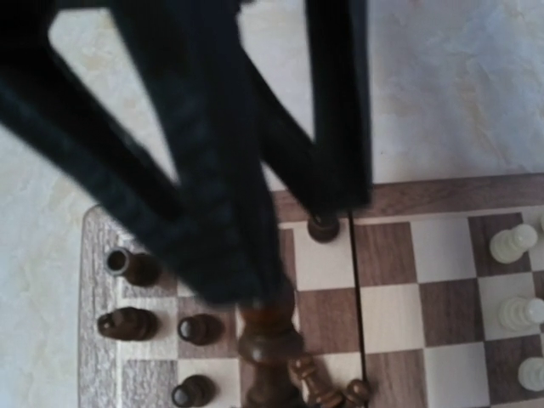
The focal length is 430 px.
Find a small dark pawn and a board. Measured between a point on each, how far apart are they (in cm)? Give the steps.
Small dark pawn: pixel (324, 229), depth: about 19.5 cm
Board: pixel (399, 297), depth: about 19.9 cm
Difference across the image: about 5.0 cm
Depth difference = 19.9 - 19.5 = 0.4 cm
Total distance = sqrt(difference across the image^2 + depth difference^2) = sqrt(5.0^2 + 0.4^2) = 5.0 cm
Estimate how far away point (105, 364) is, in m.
0.20
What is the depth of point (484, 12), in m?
0.27
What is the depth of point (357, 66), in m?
0.09
